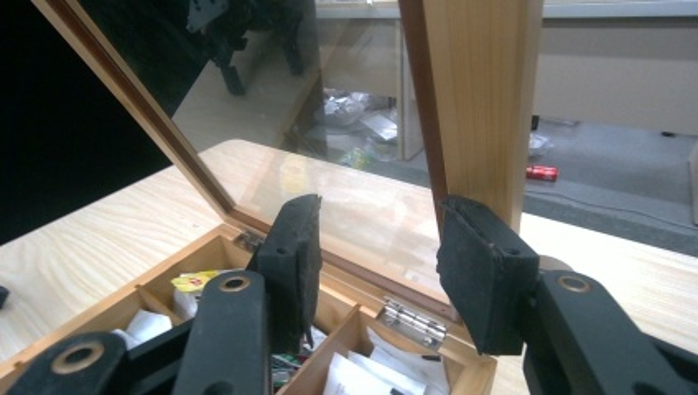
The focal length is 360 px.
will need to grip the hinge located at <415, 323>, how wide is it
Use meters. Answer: 0.015 meters
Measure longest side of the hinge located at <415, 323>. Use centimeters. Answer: 3.8 centimeters
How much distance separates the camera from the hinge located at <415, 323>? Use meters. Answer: 0.201 meters
